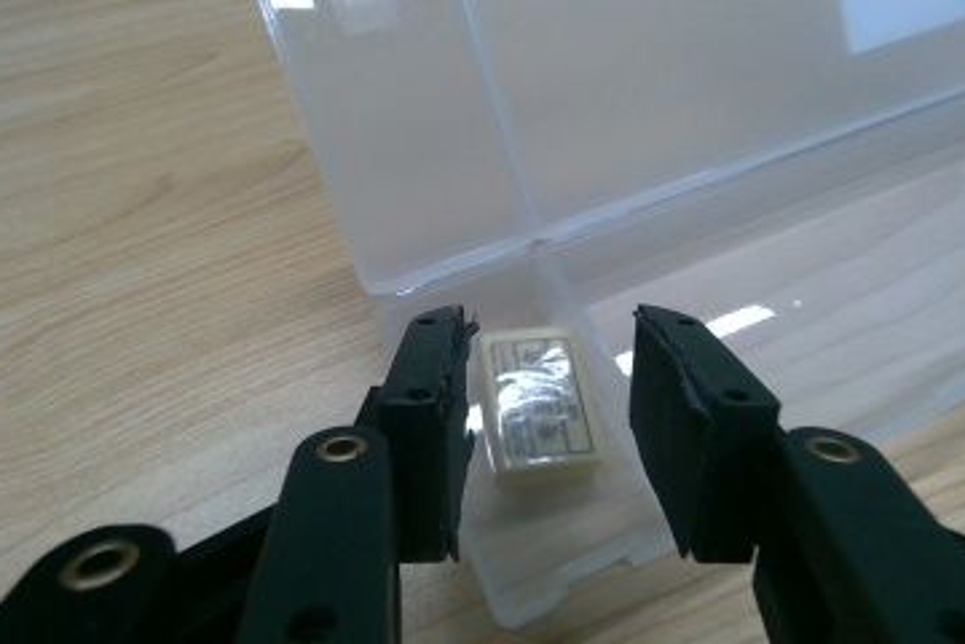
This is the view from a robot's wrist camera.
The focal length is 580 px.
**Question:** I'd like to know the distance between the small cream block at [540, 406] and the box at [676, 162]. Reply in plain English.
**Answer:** It's about 7.5 centimetres.

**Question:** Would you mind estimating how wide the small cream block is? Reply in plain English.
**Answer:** I'd put it at 2.0 centimetres.

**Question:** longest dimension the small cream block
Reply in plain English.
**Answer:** Best guess, 3.1 centimetres.

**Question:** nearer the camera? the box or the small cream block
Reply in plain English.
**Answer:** I'd say the small cream block.

